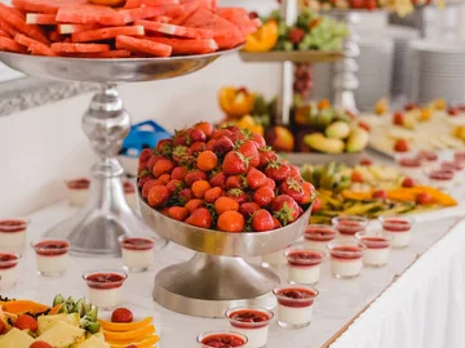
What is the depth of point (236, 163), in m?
1.53
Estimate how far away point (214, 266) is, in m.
1.61
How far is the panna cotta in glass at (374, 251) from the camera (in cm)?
186.7
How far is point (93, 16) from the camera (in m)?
1.71
